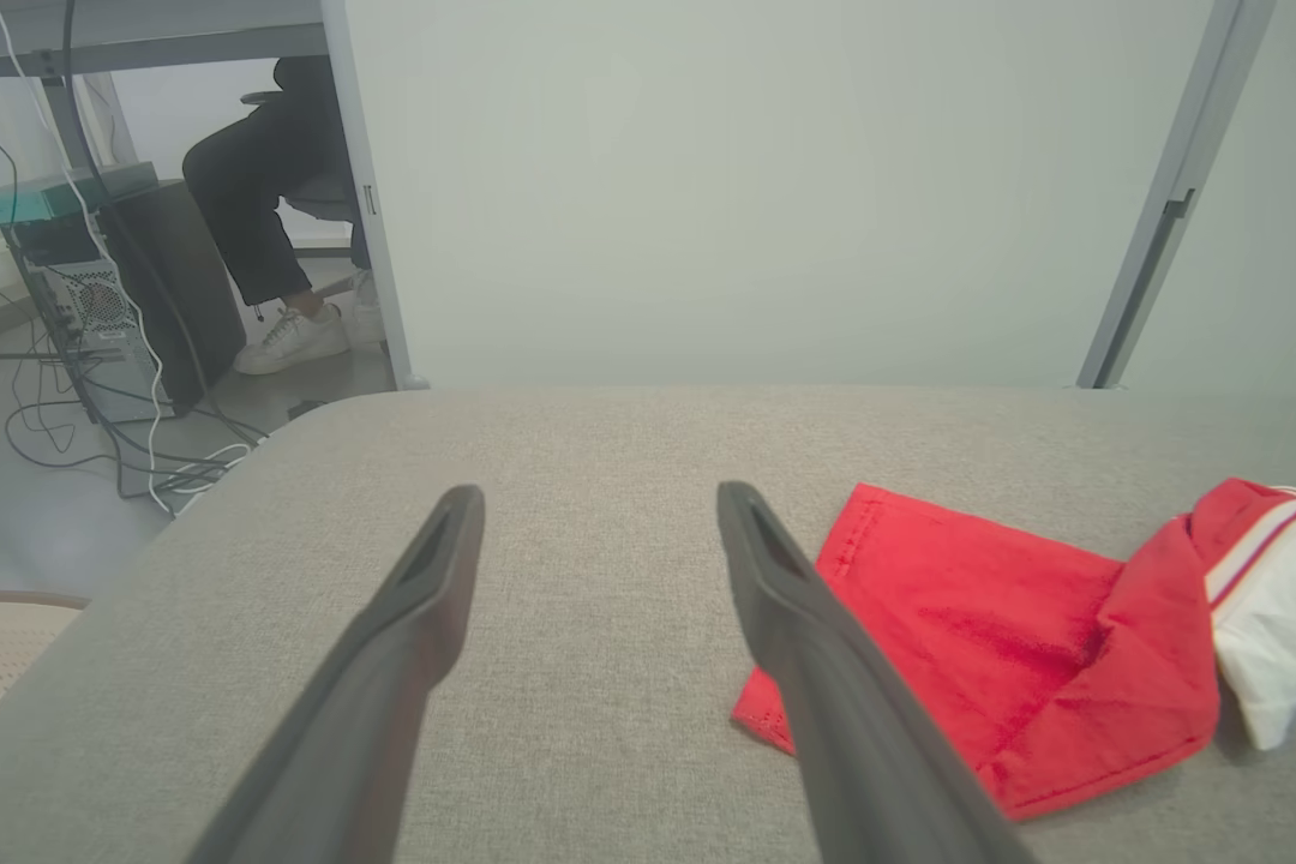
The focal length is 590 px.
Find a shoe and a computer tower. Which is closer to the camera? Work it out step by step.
Shoe: at (304, 337), depth ≈ 160.7 cm
Computer tower: at (75, 283), depth ≈ 114.3 cm
Comparison: 114.3 < 160.7
Answer: computer tower
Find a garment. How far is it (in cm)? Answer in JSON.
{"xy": [277, 148], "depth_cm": 138.3}
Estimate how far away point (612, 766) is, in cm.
22.9
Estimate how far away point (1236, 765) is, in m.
0.21
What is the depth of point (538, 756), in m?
0.23
